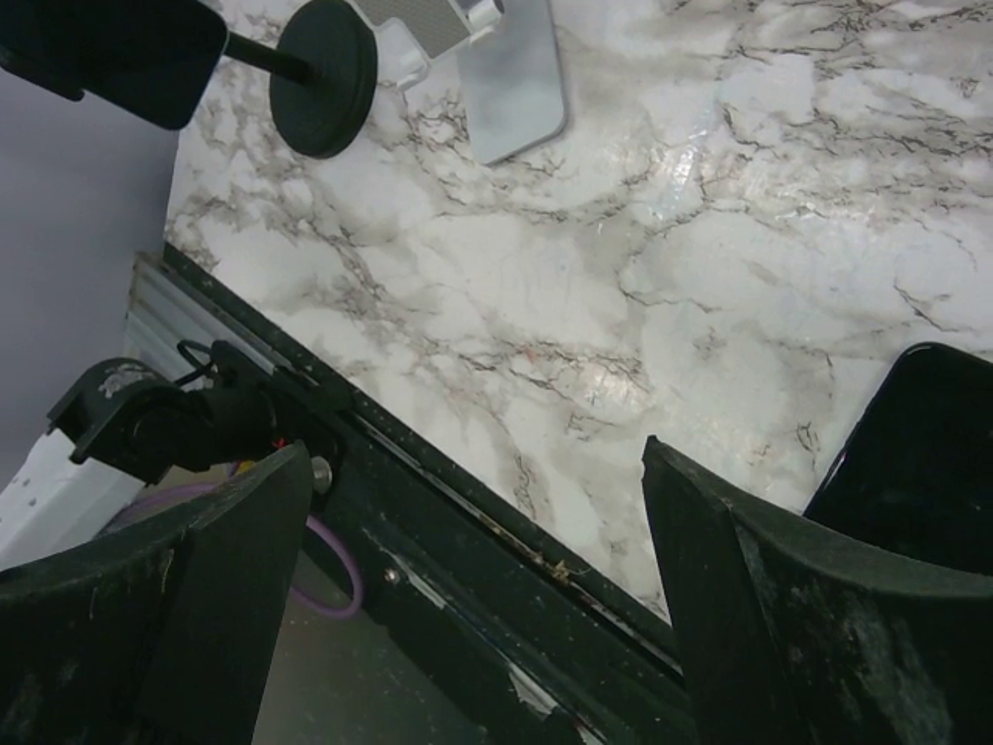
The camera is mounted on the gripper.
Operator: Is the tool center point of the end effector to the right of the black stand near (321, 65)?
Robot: Yep
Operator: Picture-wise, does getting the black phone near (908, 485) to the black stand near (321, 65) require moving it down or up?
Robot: Up
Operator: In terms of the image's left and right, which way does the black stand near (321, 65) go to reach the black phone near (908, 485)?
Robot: Right
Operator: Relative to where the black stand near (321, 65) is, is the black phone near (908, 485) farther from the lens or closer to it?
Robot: Closer
